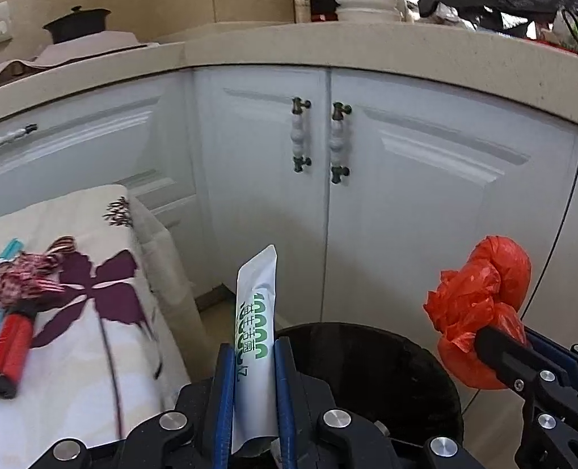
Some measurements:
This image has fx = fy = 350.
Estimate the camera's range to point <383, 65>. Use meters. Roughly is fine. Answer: Roughly 0.36 m.
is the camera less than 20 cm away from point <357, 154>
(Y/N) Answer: N
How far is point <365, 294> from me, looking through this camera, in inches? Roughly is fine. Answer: Roughly 22 in.
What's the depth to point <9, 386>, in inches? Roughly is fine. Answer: 5 in or so.
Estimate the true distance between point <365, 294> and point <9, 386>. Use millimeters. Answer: roughly 515 mm
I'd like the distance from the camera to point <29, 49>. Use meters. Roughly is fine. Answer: 0.79 m from the camera.
